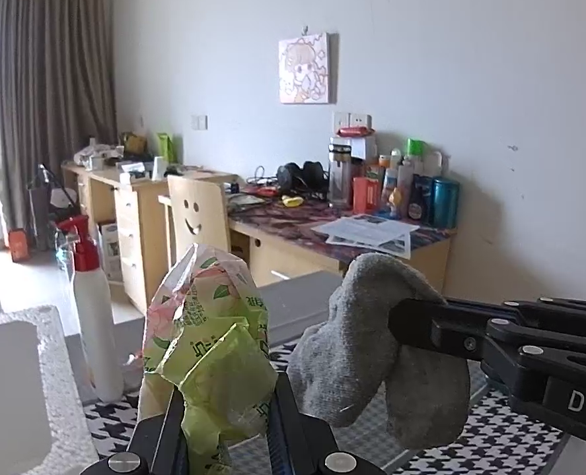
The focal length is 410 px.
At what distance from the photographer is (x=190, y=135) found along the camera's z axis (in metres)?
2.447

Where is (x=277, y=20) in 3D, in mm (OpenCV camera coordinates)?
(-39, -999, 1684)

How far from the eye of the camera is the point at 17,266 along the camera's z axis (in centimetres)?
264.6

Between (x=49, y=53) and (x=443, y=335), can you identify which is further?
(x=49, y=53)

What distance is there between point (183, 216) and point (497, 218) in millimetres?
1019

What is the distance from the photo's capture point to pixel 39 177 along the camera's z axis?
9.381ft

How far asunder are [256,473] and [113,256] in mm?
2418

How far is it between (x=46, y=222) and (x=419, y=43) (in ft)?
9.611

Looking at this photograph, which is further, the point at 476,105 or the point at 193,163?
the point at 193,163

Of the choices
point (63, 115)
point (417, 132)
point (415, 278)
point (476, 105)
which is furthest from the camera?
point (63, 115)

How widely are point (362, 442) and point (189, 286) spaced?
0.306 metres

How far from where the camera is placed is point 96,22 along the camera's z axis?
310.7 cm

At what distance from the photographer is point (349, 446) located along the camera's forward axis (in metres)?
0.347

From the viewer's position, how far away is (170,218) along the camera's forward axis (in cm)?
154.4

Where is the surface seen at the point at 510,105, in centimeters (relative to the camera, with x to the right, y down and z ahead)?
(65.6, -40.0, 104.7)

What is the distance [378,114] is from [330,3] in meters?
0.515

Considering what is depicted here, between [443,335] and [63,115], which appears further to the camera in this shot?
[63,115]

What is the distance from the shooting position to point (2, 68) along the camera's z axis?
2.659 metres

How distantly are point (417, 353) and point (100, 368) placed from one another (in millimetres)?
328

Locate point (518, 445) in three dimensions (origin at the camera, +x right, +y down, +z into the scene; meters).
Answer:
(0.249, 0.207, 0.341)

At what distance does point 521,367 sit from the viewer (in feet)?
0.327

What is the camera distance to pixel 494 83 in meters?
1.067

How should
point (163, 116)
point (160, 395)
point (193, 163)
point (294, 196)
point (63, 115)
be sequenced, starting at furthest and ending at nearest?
point (63, 115) → point (163, 116) → point (193, 163) → point (294, 196) → point (160, 395)
